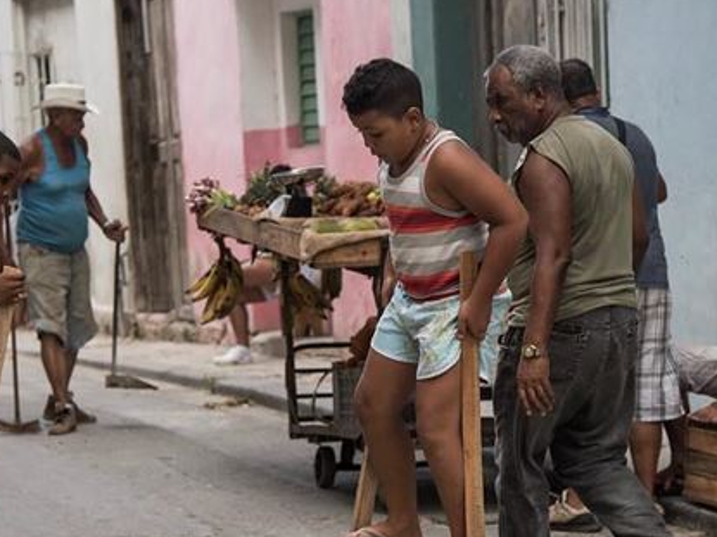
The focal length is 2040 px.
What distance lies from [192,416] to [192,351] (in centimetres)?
429

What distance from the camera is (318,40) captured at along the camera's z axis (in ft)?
54.6

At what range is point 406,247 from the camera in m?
6.25

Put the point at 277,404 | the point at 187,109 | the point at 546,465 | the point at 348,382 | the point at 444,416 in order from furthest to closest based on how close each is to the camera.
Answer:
1. the point at 187,109
2. the point at 277,404
3. the point at 348,382
4. the point at 546,465
5. the point at 444,416

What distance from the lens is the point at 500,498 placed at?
275 inches

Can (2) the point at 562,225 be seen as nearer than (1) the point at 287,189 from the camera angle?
Yes

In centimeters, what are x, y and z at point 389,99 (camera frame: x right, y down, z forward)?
(9, -50, 608)

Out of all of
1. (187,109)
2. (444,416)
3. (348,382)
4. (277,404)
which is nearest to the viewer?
(444,416)

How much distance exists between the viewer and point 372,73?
6113mm

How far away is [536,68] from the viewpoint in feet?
22.2

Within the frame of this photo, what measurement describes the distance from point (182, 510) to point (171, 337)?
9320mm

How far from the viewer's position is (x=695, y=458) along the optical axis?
8.71 metres

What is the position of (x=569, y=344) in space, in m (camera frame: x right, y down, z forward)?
(0.70, 0.25, 6.81)

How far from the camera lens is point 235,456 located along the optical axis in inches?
439

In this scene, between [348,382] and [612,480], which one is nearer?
[612,480]

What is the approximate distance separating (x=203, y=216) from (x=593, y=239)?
12.8 ft

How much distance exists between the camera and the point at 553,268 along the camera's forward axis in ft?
21.7

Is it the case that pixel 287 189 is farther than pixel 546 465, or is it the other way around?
pixel 287 189

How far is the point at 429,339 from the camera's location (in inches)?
242

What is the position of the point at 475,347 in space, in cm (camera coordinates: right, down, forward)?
(33, 23, 579)

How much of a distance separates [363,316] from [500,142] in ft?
6.61

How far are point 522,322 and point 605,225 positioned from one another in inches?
16.9

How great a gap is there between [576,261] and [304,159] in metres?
10.1
